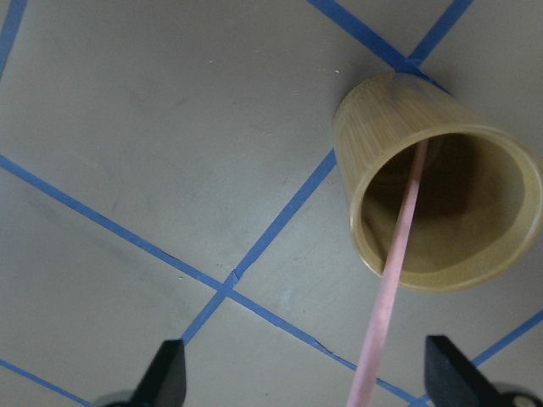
Judging from the image, how far is the chopstick near x=397, y=263 from pixel x=343, y=144? Roughly is fine. Answer in a sentence.
The 3D distance between the chopstick near x=397, y=263 and pixel x=343, y=144 comes to 8 cm.

Judging from the image, how far is pixel x=437, y=316 from pixel x=6, y=302? Roughly is fine. Answer in a sentence.
The 3D distance between pixel x=437, y=316 and pixel x=6, y=302 comes to 41 cm.

Judging from the image, how far is pixel x=2, y=322 from pixel x=252, y=63? Roughly is fine. Answer in a sentence.
The 3D distance between pixel x=2, y=322 and pixel x=252, y=63 comes to 37 cm.

Judging from the image, how far is pixel x=123, y=113 from pixel x=411, y=104? Roughly is fine. Answer in a sentence.
The 3D distance between pixel x=123, y=113 and pixel x=411, y=104 comes to 21 cm.

Pixel x=123, y=113 closer than the chopstick near x=397, y=263? (Y/N)
N

What's the z-distance of pixel x=411, y=104 from the camera? Roughly is fine. Answer in a sentence.
The z-distance from the camera to pixel x=411, y=104 is 19 cm.

